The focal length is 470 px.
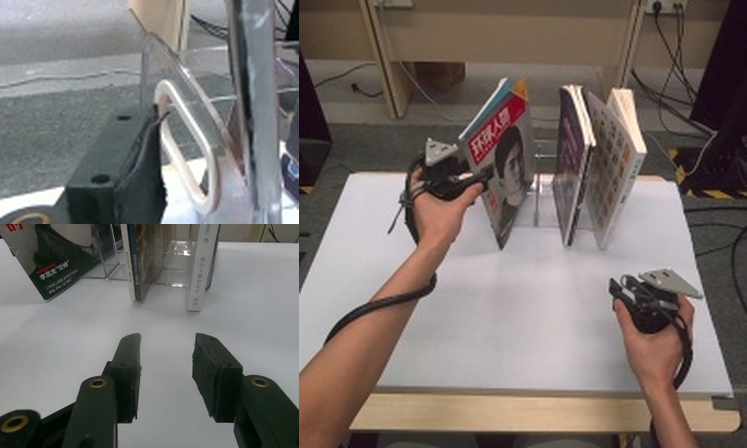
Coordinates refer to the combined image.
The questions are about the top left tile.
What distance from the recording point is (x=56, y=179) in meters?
1.301

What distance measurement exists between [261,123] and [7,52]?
1.842 m

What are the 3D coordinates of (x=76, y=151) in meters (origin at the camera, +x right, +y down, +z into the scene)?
(-0.202, 0.114, 1.398)

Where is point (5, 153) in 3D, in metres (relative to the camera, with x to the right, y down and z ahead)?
(-0.387, 0.115, 1.368)

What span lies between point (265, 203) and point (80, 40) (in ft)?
6.298

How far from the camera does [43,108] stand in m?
1.551

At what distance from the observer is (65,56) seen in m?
1.822

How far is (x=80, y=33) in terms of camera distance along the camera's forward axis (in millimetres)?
1997

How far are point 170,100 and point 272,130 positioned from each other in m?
0.175

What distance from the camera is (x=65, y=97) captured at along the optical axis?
1.602 m

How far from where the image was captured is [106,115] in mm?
1548

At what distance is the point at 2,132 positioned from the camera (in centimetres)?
144.1

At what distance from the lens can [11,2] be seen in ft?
7.147

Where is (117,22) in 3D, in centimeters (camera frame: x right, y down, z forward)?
(-13.3, -39.3, 209.7)

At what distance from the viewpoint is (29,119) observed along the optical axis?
1.499 meters
